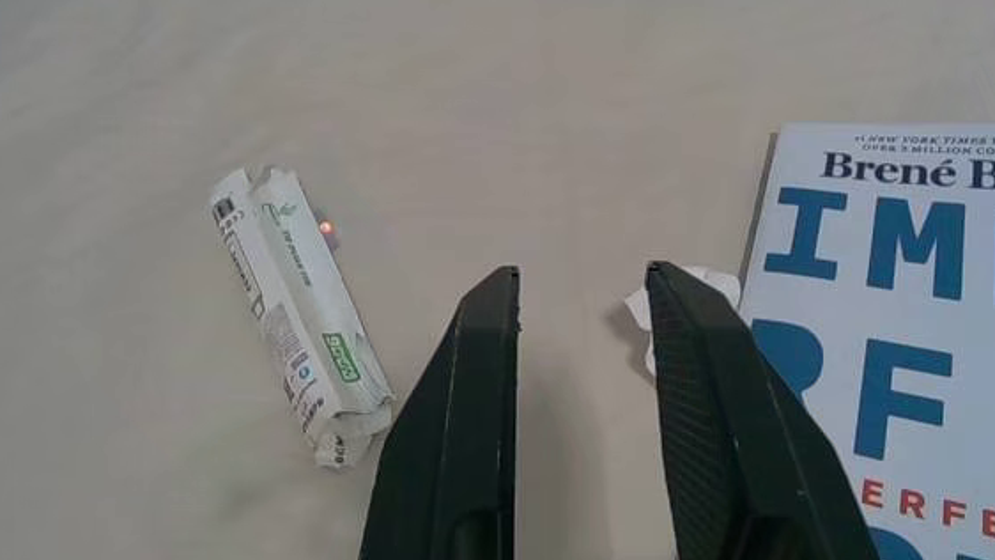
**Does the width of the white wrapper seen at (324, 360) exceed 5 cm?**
no

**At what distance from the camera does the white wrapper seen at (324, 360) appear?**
about 26.3 cm

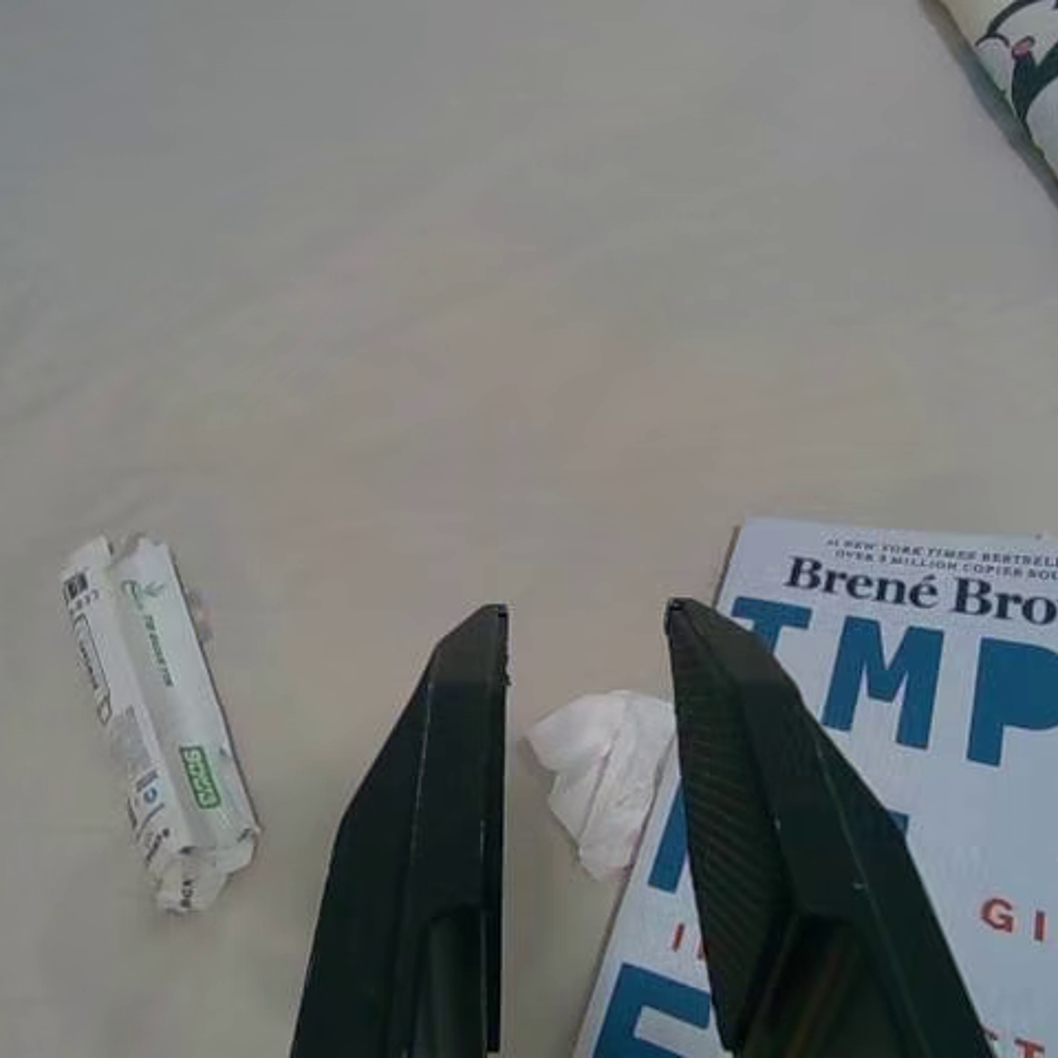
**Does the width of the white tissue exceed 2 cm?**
yes

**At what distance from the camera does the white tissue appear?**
about 25.9 cm

